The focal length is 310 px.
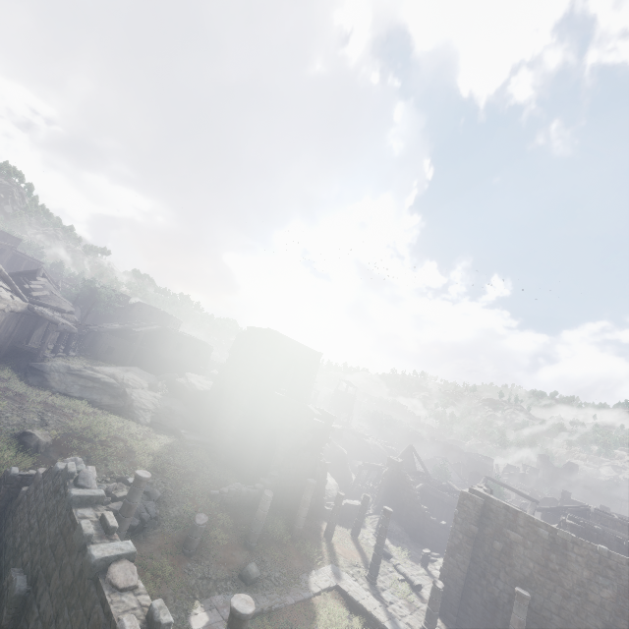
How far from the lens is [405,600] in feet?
57.8

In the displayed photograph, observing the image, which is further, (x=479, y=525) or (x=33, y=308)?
(x=33, y=308)

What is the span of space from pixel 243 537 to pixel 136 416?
12.4m

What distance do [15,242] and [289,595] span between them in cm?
8032

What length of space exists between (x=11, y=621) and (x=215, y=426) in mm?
18637

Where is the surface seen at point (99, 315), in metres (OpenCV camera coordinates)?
(-52.53, 0.36, 76.94)

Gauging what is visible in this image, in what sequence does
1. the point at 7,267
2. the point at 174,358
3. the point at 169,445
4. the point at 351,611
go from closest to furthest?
the point at 351,611 < the point at 169,445 < the point at 174,358 < the point at 7,267

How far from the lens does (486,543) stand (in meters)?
17.7

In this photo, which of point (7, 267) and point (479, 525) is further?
point (7, 267)

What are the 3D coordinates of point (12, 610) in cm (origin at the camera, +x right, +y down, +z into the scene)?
(-679, 666, 707)

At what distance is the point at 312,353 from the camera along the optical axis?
92.9ft

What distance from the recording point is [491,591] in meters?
16.8

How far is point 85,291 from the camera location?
6975 cm

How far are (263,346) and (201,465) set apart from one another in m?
9.35

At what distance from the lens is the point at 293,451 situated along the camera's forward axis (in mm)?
20703

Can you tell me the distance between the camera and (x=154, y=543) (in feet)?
43.8

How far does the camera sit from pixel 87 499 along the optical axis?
313 inches

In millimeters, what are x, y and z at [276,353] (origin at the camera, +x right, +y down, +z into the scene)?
(-3087, 3167, 25656)

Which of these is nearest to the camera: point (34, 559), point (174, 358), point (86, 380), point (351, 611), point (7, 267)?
point (34, 559)

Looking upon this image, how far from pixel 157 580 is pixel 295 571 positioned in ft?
23.4

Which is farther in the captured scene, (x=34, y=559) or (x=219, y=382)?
(x=219, y=382)

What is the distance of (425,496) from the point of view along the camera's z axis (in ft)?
113

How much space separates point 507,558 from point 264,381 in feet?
59.9
